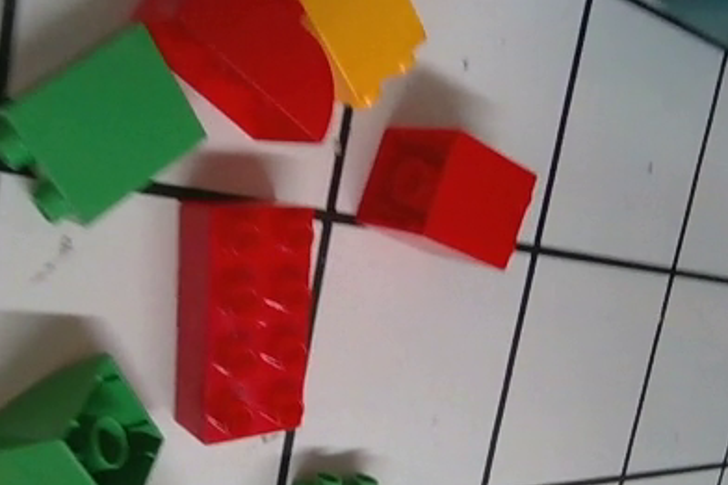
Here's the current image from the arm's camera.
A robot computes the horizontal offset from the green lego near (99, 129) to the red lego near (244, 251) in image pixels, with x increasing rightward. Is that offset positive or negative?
positive
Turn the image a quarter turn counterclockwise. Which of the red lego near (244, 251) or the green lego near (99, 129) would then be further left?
the green lego
